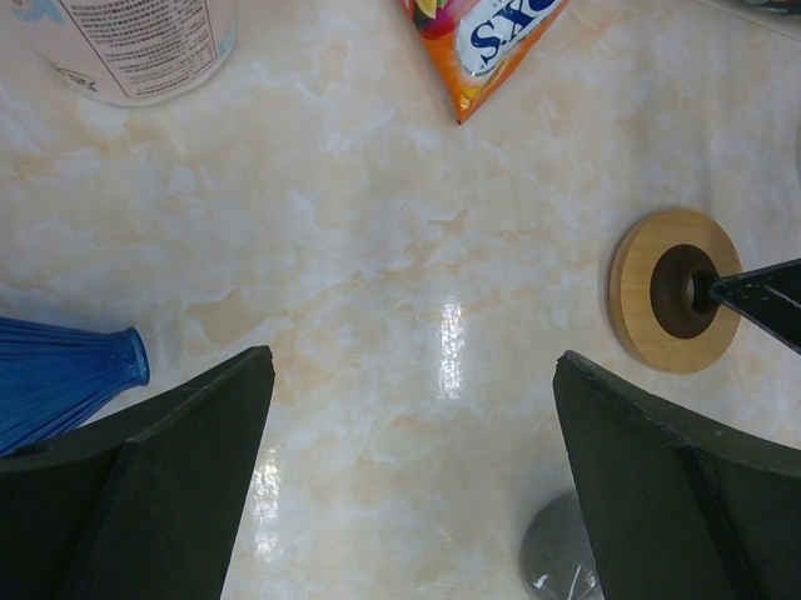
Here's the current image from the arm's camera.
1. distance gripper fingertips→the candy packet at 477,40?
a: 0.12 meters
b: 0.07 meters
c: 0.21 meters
c
